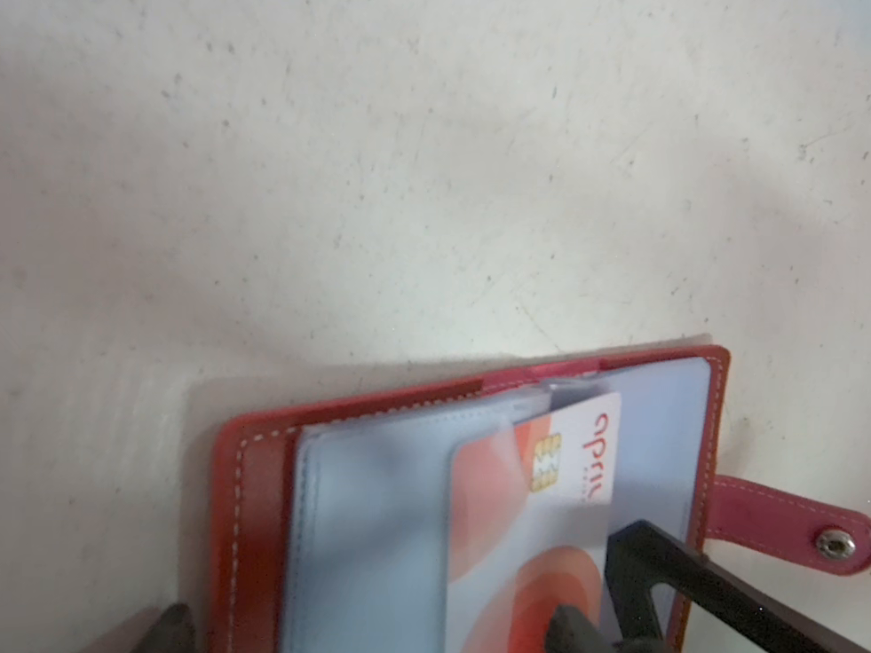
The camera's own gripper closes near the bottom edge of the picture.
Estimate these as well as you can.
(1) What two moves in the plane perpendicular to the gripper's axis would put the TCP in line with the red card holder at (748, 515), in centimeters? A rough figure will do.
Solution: Right: 11 cm, down: 4 cm.
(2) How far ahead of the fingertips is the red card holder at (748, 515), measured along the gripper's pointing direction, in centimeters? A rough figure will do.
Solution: About 7 cm.
